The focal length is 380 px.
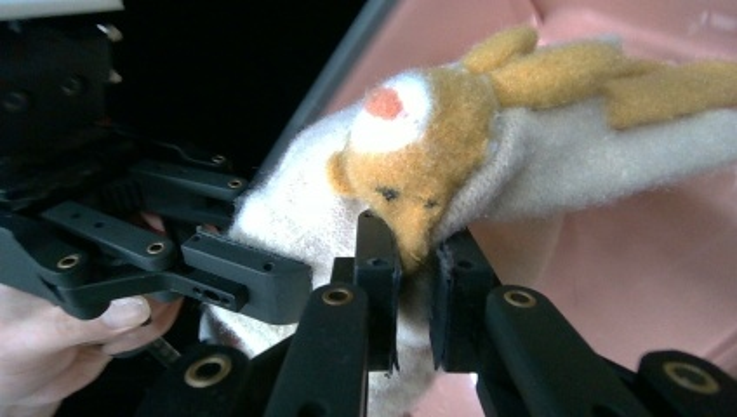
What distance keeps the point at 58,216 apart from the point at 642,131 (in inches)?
6.78

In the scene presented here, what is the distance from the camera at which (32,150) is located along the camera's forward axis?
138 millimetres

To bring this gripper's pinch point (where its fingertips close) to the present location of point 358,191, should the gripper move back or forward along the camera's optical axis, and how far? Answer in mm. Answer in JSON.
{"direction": "back", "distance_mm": 18}

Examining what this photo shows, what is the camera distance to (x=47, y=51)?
137 mm

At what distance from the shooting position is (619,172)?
0.275ft

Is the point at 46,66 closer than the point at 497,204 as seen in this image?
No

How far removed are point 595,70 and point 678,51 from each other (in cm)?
12.5

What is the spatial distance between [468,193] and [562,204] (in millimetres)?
23

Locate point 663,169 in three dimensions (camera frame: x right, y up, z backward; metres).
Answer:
(0.064, 0.009, -0.082)

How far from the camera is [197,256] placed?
12.5 centimetres

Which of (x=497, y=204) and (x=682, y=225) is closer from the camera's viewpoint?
(x=497, y=204)

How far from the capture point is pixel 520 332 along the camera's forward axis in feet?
0.190

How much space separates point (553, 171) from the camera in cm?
8.8

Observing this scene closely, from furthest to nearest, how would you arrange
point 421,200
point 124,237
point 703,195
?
point 703,195 > point 124,237 > point 421,200

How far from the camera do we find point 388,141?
83 mm

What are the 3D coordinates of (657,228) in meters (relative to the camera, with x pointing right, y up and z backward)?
(0.120, -0.008, -0.155)

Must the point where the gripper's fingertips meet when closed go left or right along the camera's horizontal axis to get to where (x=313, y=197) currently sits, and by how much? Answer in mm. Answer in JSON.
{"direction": "left", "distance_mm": 25}

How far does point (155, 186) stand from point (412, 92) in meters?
0.125

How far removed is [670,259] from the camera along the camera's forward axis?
15.1 cm

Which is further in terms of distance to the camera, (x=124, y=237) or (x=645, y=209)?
(x=645, y=209)

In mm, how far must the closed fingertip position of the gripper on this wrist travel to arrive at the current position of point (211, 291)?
67

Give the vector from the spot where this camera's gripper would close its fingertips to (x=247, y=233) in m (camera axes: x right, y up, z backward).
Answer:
(-0.054, -0.003, -0.031)

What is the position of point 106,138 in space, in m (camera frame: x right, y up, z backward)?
(-0.112, 0.030, -0.161)

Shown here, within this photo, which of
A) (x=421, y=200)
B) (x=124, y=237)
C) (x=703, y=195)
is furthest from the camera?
(x=703, y=195)

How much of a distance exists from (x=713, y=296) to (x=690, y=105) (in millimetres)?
100

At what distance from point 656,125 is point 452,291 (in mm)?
59

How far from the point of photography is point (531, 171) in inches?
3.51
